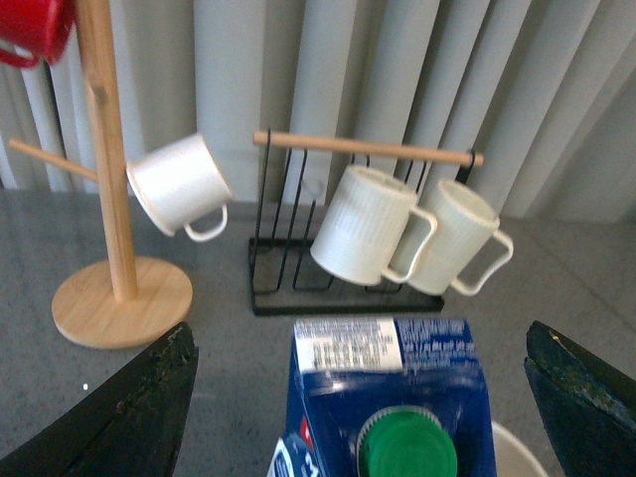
Say the depth of point (125,282). (Unit: inches)

15.0

I need to know: is point (579,449) over 5 inches from the camera? True or false?

False.

Say the depth of the small white mug @ (181,185). (Unit: inches)

12.8

